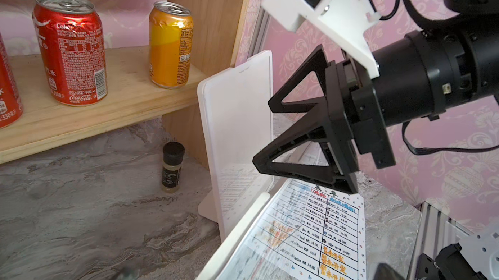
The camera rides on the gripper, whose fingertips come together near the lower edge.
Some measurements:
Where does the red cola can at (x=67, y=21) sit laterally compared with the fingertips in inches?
8 inches left
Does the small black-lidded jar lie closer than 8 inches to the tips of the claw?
no
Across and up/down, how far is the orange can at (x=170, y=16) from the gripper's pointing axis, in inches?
5 inches left, 3 inches up
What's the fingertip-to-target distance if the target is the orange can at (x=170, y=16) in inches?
14 inches
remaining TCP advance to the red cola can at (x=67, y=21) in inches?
9 inches
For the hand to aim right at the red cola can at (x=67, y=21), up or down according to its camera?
up
